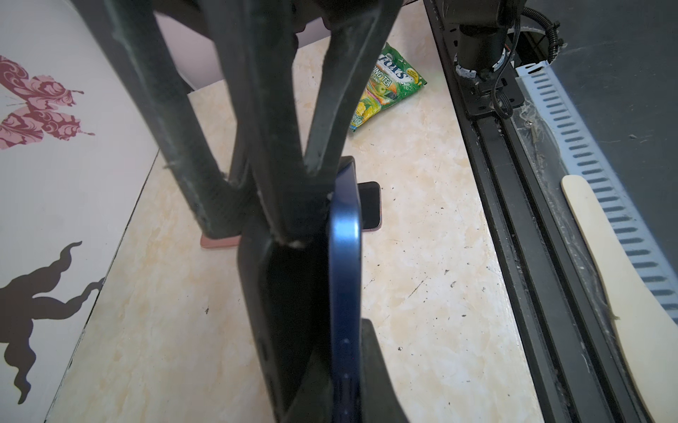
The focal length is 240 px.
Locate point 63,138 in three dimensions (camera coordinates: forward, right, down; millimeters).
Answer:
(502, -593, -125)

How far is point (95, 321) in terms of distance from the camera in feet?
1.454

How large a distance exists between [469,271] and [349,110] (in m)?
0.265

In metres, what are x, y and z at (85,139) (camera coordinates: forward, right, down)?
(0.534, -0.580, -0.130)

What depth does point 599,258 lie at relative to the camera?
22.7 centimetres

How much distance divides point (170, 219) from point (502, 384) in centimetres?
58.9

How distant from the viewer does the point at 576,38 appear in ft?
1.108

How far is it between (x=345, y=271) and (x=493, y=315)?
0.265 m

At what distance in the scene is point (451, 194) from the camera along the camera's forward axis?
0.311 m

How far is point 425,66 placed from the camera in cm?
42.1

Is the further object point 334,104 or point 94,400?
point 94,400

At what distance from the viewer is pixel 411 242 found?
30.4 centimetres

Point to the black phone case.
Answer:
(283, 311)

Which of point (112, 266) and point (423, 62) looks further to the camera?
point (112, 266)

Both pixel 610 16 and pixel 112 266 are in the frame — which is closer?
pixel 610 16

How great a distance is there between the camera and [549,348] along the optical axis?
0.222 m

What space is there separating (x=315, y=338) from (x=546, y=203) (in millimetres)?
312

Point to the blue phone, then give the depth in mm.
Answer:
(344,263), 52 mm

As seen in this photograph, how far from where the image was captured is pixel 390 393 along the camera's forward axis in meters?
0.061
